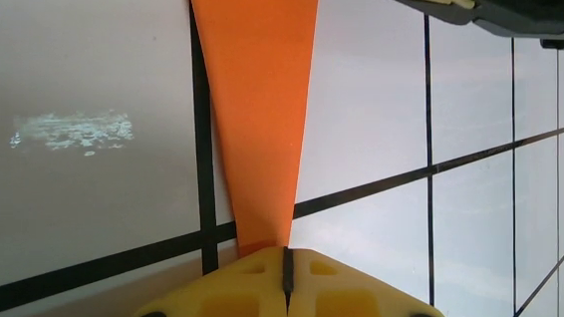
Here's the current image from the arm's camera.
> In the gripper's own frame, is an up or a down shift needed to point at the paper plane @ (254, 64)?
up
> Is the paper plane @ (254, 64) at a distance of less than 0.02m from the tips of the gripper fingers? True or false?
false
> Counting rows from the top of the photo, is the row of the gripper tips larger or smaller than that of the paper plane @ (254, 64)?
larger
